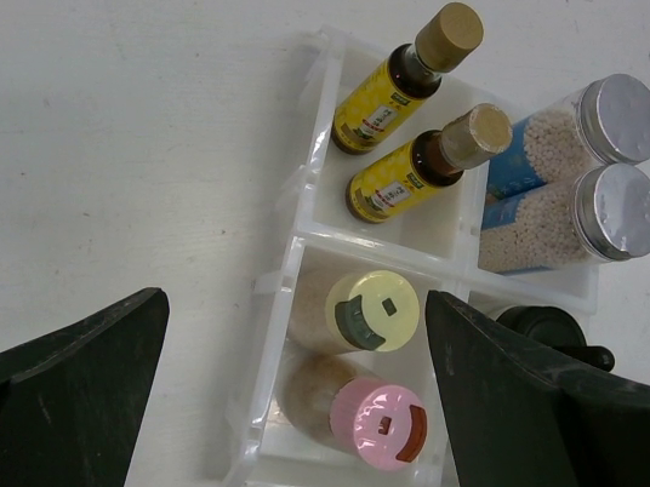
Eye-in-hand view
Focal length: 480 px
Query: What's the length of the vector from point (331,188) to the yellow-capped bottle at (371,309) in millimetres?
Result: 140
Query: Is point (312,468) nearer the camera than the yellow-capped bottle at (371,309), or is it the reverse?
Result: yellow-capped bottle at (371,309)
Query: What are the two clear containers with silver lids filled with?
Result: Small pale beads or pellets
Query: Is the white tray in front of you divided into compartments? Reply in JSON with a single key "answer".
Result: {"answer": "yes"}
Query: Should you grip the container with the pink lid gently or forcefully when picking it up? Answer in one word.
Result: Gently
